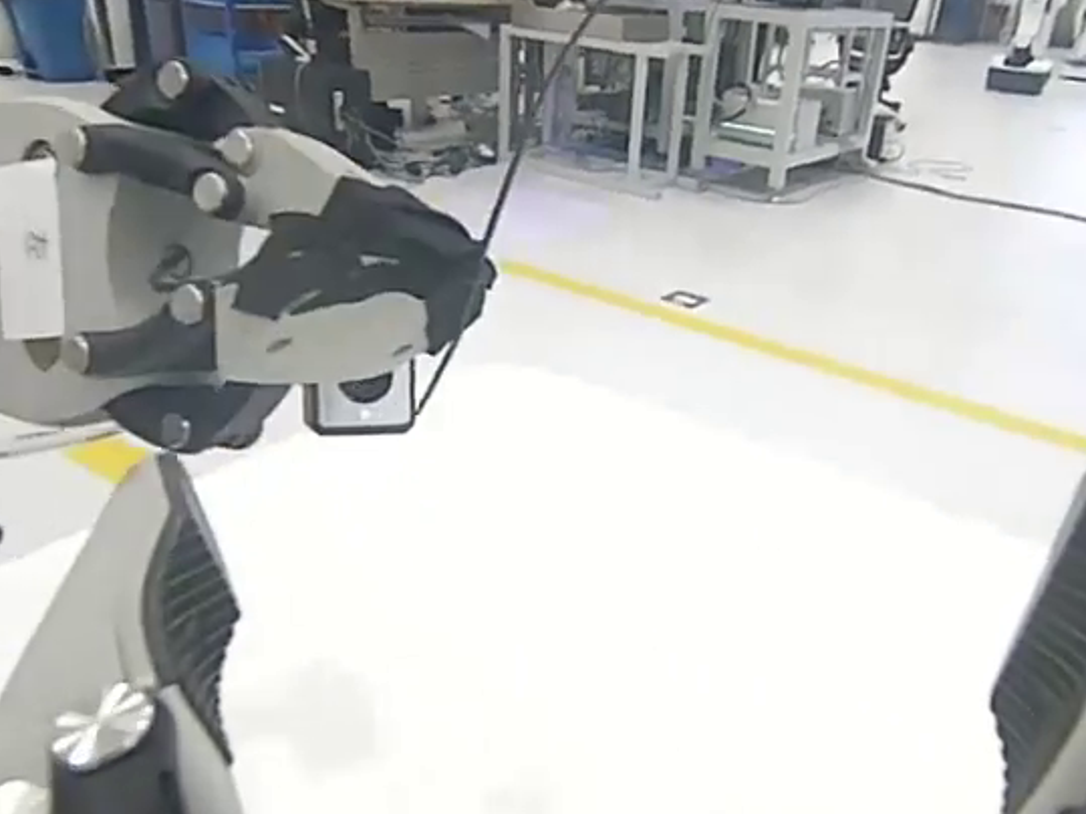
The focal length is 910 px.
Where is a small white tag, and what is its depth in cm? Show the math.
Position in the image: (25, 194)
Edge pixels: (22, 162), (34, 339)
Apparent size = √((34 − 22)² + (339 − 162)²) = 177 px
Real size ≈ 3.8 cm
Distance = focal length × real size ÷ apparent size = 910 × 3.8 ÷ 177 = 19.5 cm
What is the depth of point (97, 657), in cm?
8.5
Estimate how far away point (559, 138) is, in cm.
444.3
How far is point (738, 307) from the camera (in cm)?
280.8
